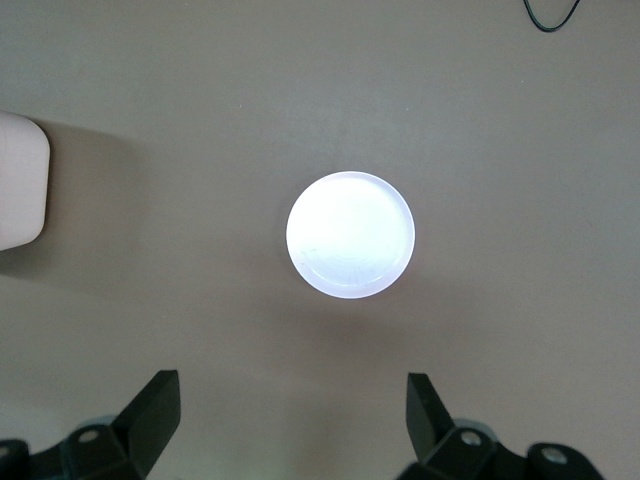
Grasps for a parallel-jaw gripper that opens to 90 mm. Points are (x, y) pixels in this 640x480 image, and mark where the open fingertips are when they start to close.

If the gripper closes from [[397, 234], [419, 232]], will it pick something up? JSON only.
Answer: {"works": true}

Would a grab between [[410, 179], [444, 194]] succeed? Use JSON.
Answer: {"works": false, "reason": "misses"}

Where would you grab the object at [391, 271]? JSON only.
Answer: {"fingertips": [[332, 271], [333, 303]]}

